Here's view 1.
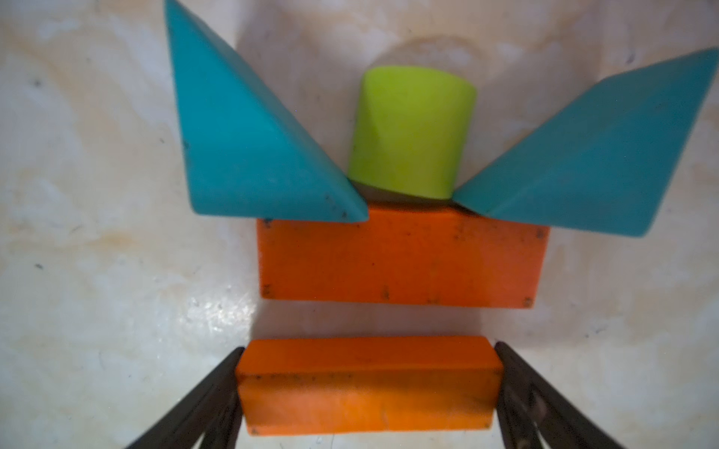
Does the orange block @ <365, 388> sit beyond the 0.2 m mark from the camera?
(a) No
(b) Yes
(a) No
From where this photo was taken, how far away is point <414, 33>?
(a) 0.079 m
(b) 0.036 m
(a) 0.079 m
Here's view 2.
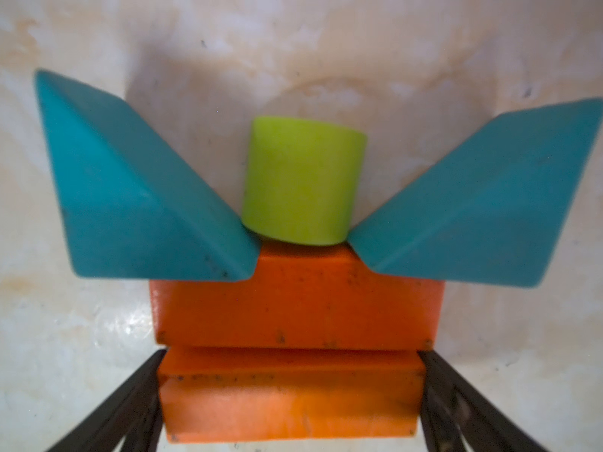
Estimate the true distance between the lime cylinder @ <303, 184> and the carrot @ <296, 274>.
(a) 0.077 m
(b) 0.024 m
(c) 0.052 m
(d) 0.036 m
(b) 0.024 m
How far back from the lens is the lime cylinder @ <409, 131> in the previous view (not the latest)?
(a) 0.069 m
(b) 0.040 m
(a) 0.069 m
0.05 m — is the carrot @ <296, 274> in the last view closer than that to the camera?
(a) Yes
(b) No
(b) No
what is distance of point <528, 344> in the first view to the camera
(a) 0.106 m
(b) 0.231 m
(a) 0.106 m
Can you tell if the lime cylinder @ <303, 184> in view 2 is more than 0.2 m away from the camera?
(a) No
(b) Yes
(a) No
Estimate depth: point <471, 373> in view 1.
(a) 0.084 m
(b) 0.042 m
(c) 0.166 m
(a) 0.084 m
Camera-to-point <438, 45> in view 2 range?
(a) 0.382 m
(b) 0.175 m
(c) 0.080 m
(c) 0.080 m
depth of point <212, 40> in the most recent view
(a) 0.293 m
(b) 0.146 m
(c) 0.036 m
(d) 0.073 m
(d) 0.073 m
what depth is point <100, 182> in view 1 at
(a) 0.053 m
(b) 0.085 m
(b) 0.085 m
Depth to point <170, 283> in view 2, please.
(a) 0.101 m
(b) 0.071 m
(b) 0.071 m
